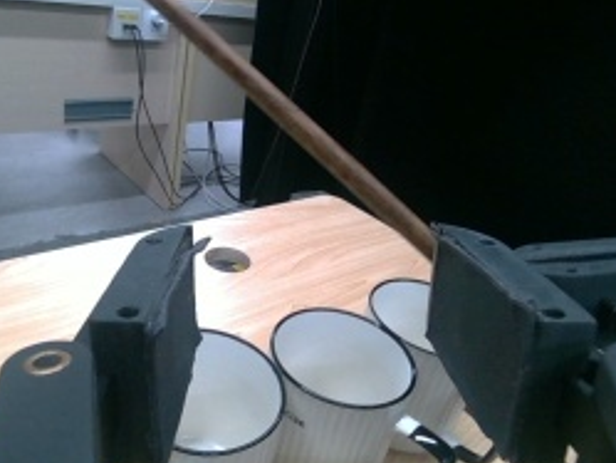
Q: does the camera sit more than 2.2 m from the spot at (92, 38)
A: no
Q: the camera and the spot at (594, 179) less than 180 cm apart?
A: yes
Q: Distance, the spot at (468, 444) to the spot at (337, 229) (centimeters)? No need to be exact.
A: 33 cm
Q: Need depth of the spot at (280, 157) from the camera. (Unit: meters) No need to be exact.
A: 1.64 m
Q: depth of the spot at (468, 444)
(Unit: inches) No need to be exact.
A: 16 in
